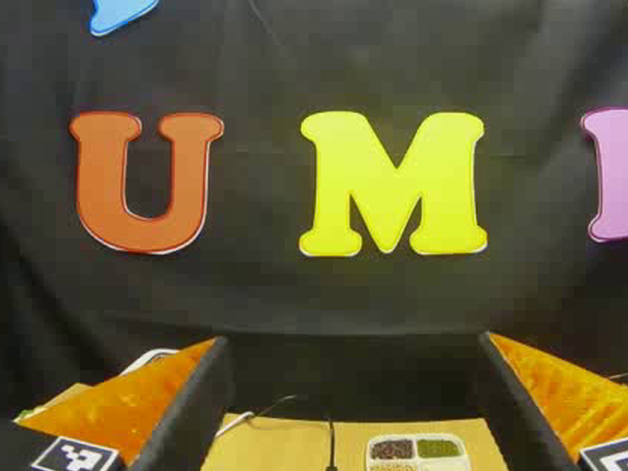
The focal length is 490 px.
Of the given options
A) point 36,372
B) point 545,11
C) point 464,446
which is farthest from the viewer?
point 36,372

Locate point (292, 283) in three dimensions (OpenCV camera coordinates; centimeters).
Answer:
(-3.8, 9.8, 85.4)

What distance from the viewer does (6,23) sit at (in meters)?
0.799

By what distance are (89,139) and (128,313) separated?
37.8 cm

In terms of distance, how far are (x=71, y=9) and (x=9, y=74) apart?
0.203 meters

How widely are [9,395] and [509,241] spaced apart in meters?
1.125

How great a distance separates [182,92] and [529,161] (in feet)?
2.186

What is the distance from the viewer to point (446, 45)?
31.99 inches

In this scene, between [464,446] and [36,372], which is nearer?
[464,446]

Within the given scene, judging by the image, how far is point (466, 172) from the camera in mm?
836

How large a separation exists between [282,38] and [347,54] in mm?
128

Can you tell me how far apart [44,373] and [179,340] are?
0.365 metres

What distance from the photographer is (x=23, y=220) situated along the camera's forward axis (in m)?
0.847

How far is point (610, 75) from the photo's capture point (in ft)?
2.580

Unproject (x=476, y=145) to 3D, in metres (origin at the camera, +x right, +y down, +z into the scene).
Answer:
(0.298, -0.182, 0.832)

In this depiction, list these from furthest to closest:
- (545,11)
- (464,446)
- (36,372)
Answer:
(36,372), (545,11), (464,446)

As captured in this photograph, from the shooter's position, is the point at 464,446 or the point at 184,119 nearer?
the point at 464,446

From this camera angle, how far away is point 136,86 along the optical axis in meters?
0.830

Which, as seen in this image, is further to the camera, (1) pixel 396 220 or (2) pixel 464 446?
(1) pixel 396 220

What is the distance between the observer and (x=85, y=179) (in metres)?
0.844

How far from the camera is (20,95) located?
0.820m

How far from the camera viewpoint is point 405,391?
0.860 metres

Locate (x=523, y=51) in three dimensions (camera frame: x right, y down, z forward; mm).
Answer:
(409, -396, 809)
